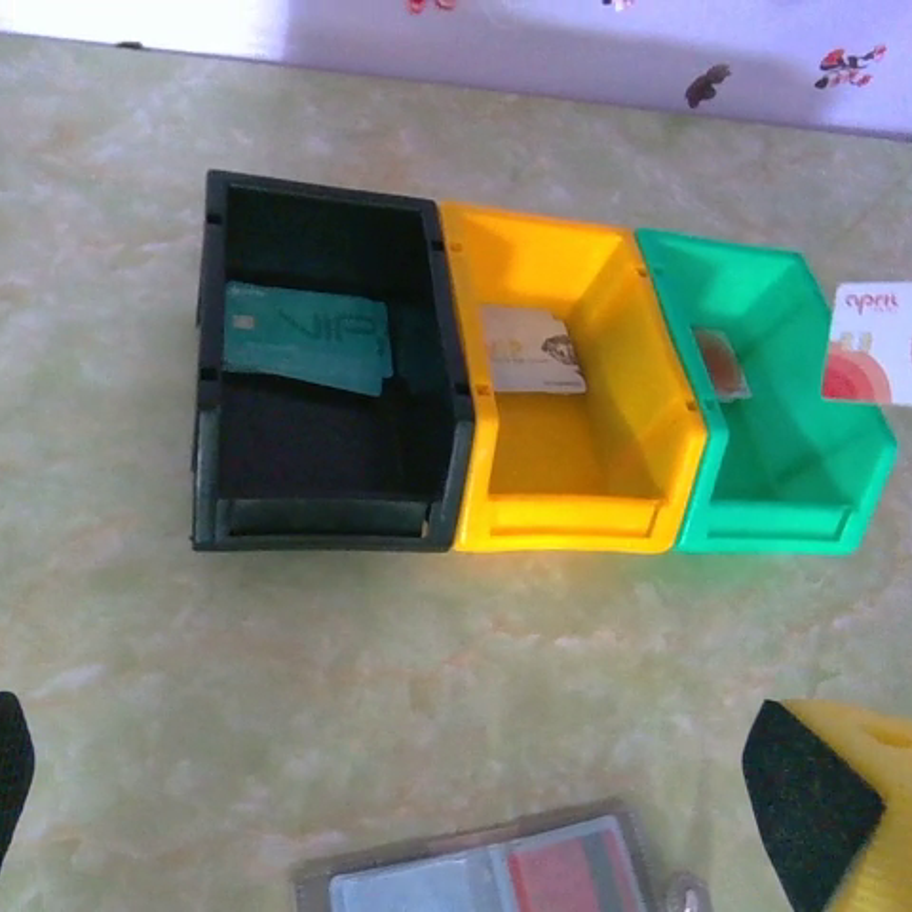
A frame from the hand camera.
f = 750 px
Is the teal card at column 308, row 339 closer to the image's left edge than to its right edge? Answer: yes
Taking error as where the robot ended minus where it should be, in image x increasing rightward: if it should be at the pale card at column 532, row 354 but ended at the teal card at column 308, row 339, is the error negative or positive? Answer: negative
